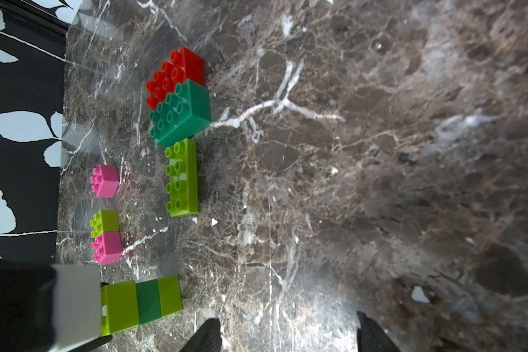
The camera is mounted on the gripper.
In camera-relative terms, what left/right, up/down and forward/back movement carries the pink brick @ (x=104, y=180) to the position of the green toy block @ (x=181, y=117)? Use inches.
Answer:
6.3 inches to the right, 1.6 inches up, 4.5 inches back
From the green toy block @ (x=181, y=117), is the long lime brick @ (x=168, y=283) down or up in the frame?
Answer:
down
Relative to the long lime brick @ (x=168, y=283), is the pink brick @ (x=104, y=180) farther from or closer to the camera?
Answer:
farther
